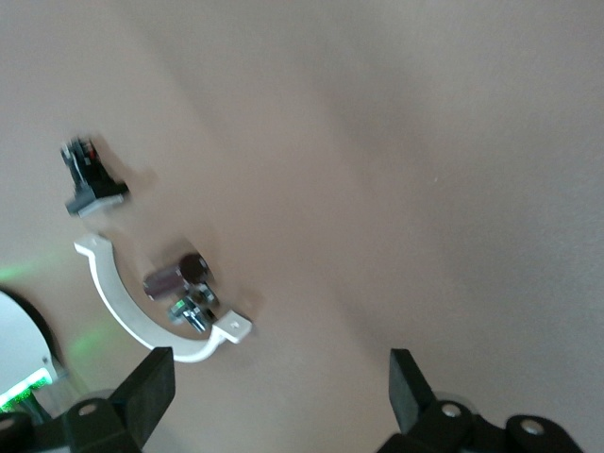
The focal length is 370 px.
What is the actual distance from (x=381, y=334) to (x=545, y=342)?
0.11 meters

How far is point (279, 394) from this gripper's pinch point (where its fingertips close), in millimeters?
229

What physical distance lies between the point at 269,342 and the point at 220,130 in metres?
0.19

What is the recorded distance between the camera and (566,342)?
8.96 inches

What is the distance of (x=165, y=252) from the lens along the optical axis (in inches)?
13.79

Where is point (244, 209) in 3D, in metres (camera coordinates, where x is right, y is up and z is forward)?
(-0.047, 0.016, 0.289)

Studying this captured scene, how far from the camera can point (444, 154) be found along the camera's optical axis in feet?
0.70

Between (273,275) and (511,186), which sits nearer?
(511,186)

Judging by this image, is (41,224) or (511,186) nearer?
(511,186)

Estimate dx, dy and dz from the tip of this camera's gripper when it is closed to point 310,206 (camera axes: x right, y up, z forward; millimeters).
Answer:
(14, 80, 99)

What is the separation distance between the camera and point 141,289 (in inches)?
15.47

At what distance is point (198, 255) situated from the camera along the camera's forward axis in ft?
1.08

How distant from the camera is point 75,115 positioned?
1.061 feet

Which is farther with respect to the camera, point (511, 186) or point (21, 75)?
point (21, 75)

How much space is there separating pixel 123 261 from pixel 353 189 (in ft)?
0.89

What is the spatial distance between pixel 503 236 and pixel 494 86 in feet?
0.28

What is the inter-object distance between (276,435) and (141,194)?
0.29 metres

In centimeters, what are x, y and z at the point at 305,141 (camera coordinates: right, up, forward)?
(0.0, 6.0, 24.4)

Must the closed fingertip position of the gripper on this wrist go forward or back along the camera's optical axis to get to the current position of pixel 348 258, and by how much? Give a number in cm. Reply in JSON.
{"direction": "forward", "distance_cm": 10.4}

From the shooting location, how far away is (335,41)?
211mm

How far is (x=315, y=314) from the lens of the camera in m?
0.30

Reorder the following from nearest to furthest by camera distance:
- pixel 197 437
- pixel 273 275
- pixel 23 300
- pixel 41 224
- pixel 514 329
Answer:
pixel 514 329
pixel 273 275
pixel 41 224
pixel 197 437
pixel 23 300

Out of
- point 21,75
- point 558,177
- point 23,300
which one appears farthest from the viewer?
point 23,300

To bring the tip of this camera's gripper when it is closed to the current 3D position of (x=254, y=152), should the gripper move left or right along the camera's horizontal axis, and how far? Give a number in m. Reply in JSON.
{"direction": "left", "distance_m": 0.026}

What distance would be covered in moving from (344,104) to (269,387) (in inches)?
11.19

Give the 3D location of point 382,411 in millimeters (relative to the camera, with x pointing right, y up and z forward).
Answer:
(68, -159, 318)

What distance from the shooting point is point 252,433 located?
1.376 ft
